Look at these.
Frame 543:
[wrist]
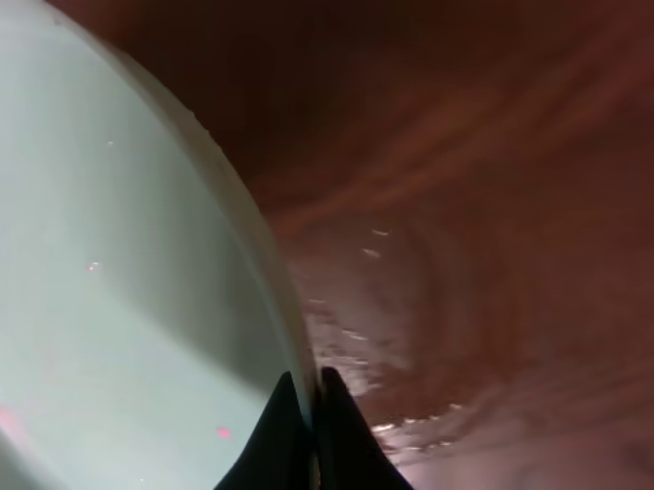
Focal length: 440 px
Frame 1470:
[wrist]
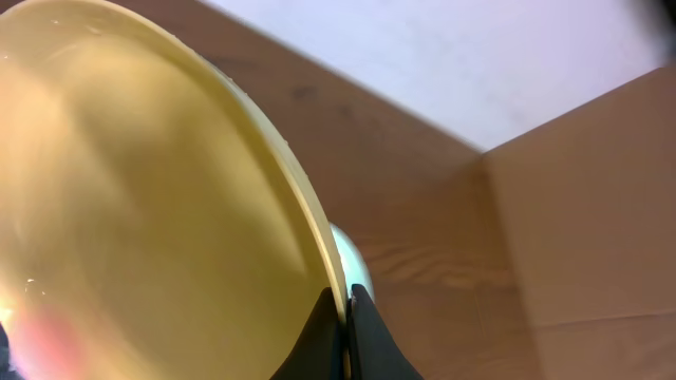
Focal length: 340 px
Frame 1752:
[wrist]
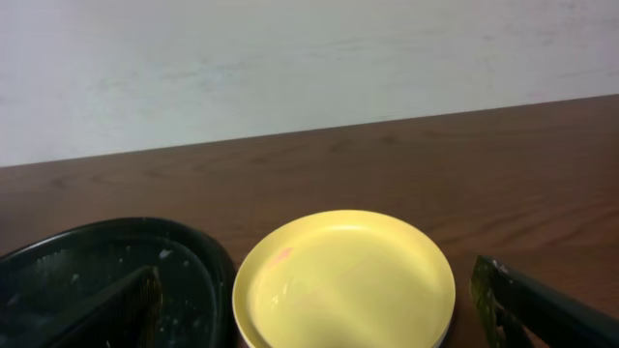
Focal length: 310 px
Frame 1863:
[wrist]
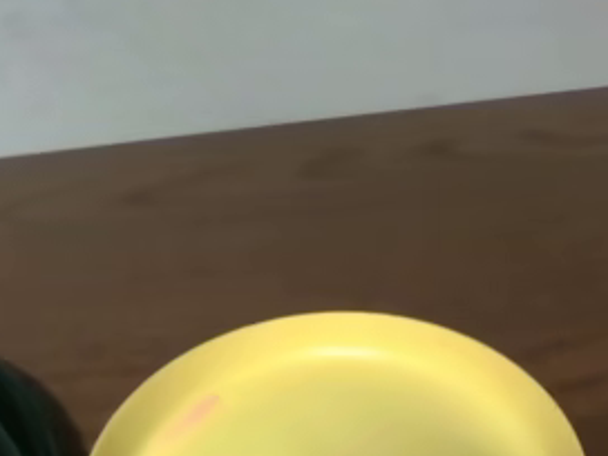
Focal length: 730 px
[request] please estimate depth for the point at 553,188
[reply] around 48.7 centimeters
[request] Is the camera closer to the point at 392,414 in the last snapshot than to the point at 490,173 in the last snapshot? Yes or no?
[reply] yes
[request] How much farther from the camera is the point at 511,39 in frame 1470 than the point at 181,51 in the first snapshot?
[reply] 29.5 centimeters
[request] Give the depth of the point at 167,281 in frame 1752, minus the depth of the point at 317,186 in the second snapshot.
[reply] -15.6 centimeters
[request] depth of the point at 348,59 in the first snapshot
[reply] around 25.6 centimeters
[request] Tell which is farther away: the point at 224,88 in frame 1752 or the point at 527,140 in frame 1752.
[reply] the point at 224,88 in frame 1752
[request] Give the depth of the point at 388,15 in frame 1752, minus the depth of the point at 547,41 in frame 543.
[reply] 27.2 centimeters
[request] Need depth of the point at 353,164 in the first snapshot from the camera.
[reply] around 26.2 centimeters
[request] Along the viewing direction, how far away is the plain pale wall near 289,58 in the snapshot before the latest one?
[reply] around 55.5 centimeters
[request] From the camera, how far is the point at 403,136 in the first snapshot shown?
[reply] around 25.8 centimeters
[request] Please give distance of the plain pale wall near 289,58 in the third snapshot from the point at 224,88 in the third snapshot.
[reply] around 13.3 centimeters
